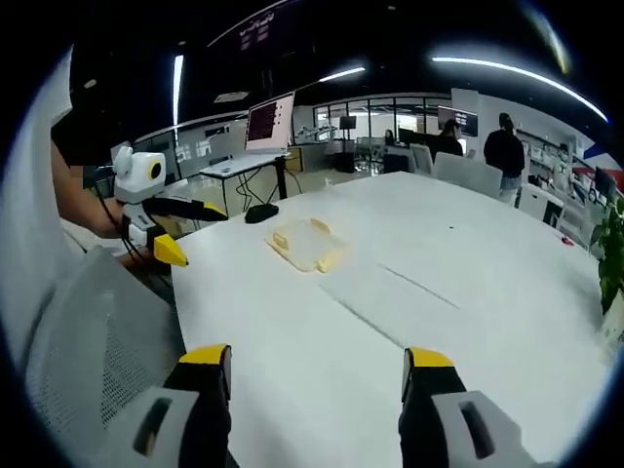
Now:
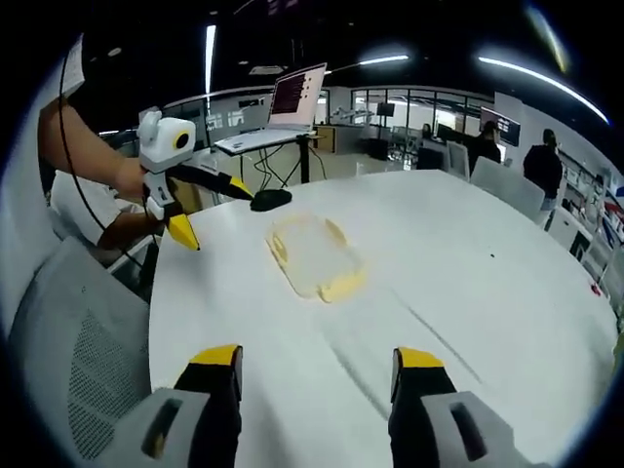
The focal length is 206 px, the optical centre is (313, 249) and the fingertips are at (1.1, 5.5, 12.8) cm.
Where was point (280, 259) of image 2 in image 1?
[281, 250]
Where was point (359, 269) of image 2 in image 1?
[345, 248]
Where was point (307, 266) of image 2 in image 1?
[304, 252]
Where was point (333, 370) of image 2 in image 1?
[340, 312]
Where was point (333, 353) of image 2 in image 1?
[336, 301]
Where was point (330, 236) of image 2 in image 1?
[317, 230]
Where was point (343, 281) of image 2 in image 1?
[334, 257]
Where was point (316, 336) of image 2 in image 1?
[321, 294]
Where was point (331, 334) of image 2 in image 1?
[331, 292]
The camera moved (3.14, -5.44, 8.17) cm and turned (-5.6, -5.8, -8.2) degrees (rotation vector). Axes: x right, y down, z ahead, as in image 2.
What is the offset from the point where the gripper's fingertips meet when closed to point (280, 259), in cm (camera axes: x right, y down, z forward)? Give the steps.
Match in image 1: (281, 250)
Lens distortion: small
With the camera's turn undone = (281, 250) rotated by (5.6, 5.8, 8.2) degrees = (304, 227)
Disparity in y = 227 - 259 = -32 px
Pixels from centre = 227 - 249 = -22 px
Depth = (focal length × move down - pixels from centre × move ahead) / disparity = (206 × (-5.44) - (-22) × 8.17) / (-32) = (-1120.64 - (-179.74)) / (-32) = -940.9 / (-32) = 29.4 cm
Right of the camera = (x - centre x) × depth / focal length = (280 - 313) × 29.4 / 206 = -4.7 cm
Down from the camera = (y - centre y) × depth / focal length = (259 - 249) × 29.4 / 206 = 1.4 cm
From the fingertips = (right, down, depth) - fingertips = (-4.7, 1.4, 29.4) - (1.1, 5.5, 12.8) = (-5.8, -4.1, 16.6) cm
Between the fingers? no
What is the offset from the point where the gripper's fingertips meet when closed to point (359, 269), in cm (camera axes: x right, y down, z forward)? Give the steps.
Match in image 1: (345, 248)
Lens distortion: small
With the camera's turn undone = (345, 248) rotated by (5.6, 5.8, 8.2) degrees = (368, 234)
Disparity in y = 234 - 269 = -35 px
Pixels from centre = 234 - 249 = -15 px
Depth = (focal length × move down - pixels from centre × move ahead) / disparity = (206 × (-5.44) - (-15) × 8.17) / (-35) = (-1120.64 - (-122.55)) / (-35) = -998.09 / (-35) = 28.5 cm
Right of the camera ≈ 6.5 cm
Down from the camera ≈ 2.9 cm
From the fingertips = (right, down, depth) - fingertips = (6.5, 2.9, 28.5) - (1.1, 5.5, 12.8) = (5.4, -2.6, 15.7) cm
Between the fingers? no
